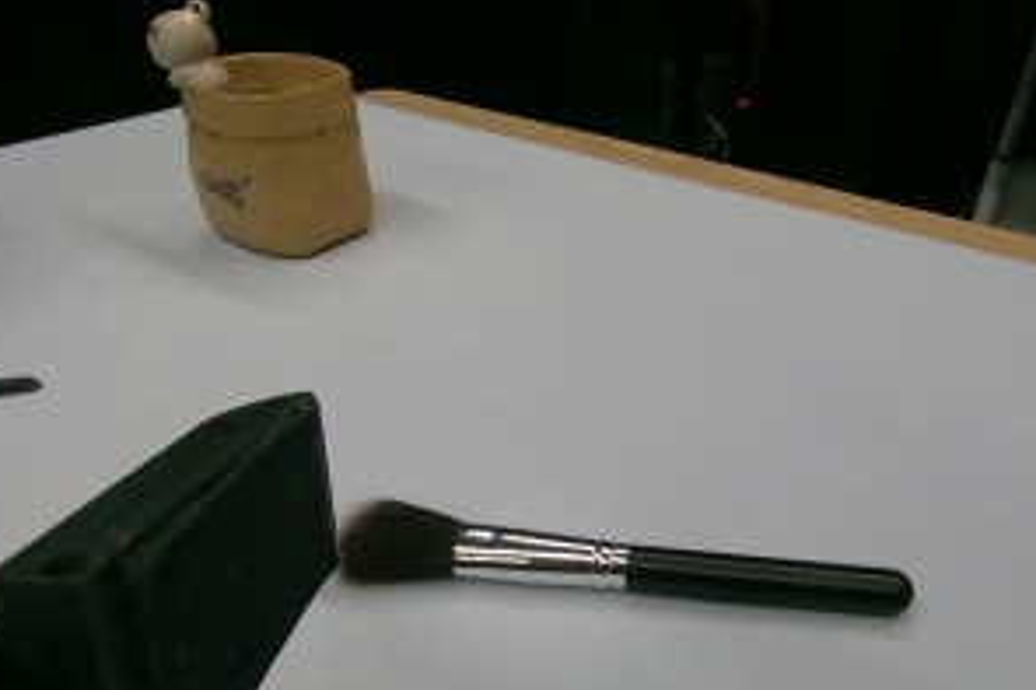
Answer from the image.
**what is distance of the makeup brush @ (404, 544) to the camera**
19.6 cm

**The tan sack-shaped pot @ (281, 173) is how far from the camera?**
33.9 cm

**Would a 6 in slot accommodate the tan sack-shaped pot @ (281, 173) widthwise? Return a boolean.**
true

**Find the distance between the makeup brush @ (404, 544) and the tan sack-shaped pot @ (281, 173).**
22.0 cm

